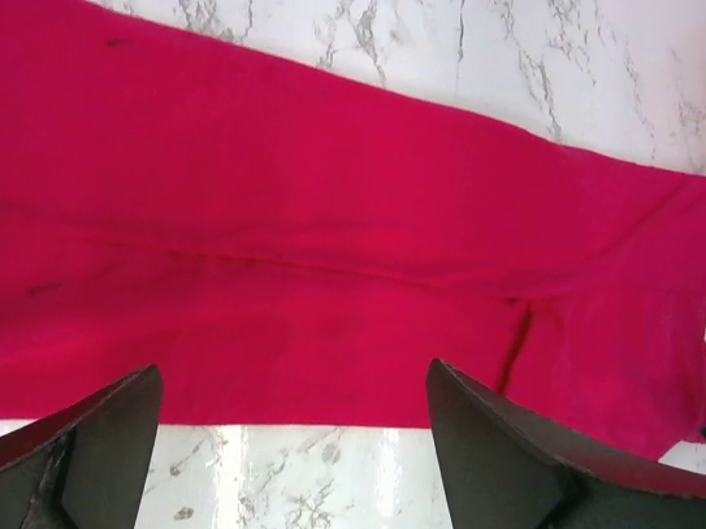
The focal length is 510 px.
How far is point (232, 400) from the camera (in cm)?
28.6
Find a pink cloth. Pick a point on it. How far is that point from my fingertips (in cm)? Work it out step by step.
Where the fingertips would meet: pixel (291, 377), depth ≈ 14.9 cm
Pink cloth: pixel (115, 194), depth ≈ 25.8 cm
Forward = object depth − fingertip depth = 25.8 − 14.9 = 10.9 cm
Right of the fingertips ≈ -9.1 cm
Down from the fingertips ≈ -7.9 cm
Distance = √(forward² + right² + down²) = √(10.9² + (-9.1)² + (-7.9)²) = 16.2 cm
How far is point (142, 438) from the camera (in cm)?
13.0
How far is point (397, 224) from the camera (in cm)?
31.9
